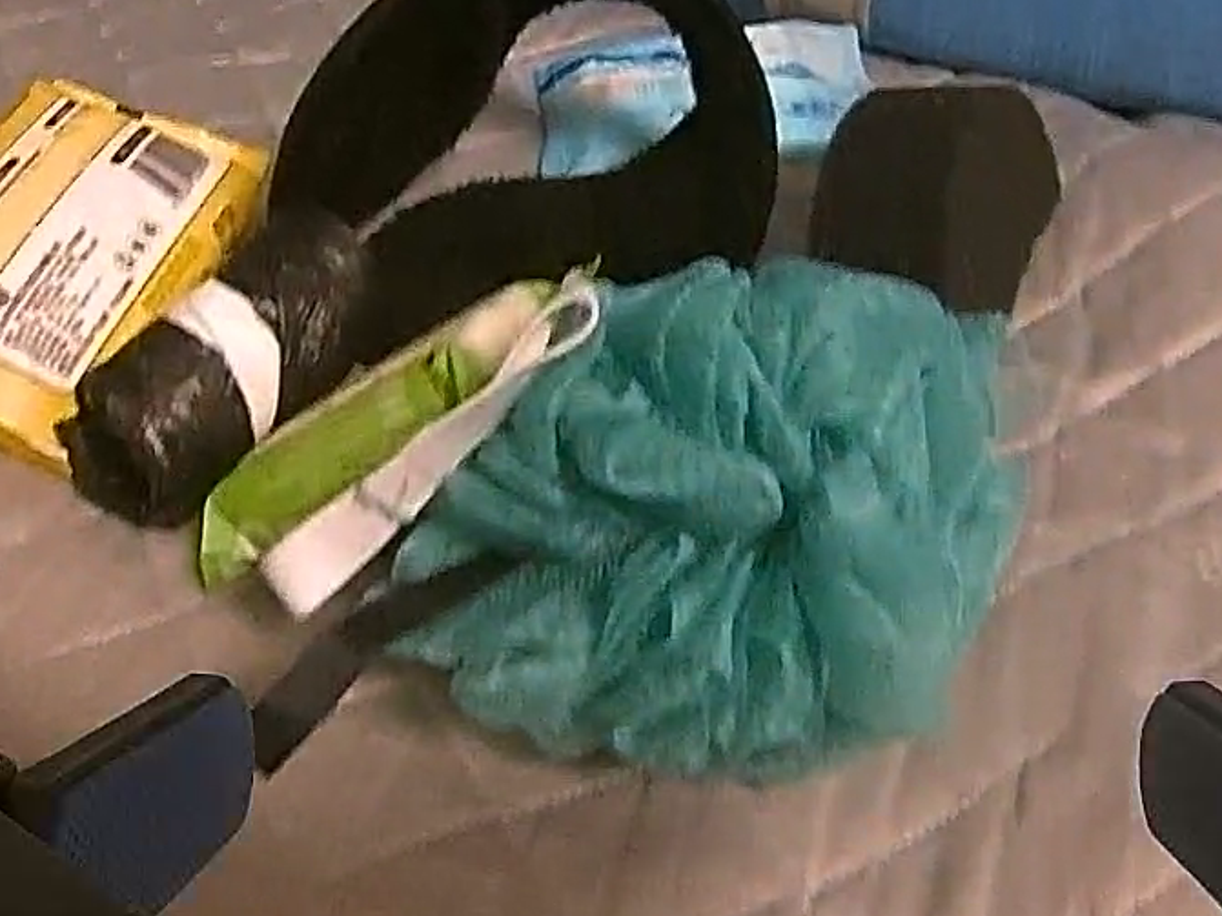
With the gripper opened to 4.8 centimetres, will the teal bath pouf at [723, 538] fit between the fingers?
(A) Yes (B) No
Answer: B
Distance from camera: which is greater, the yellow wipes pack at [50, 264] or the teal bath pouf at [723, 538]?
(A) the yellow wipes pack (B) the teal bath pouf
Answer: A
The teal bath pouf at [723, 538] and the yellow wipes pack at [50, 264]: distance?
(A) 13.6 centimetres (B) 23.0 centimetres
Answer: B
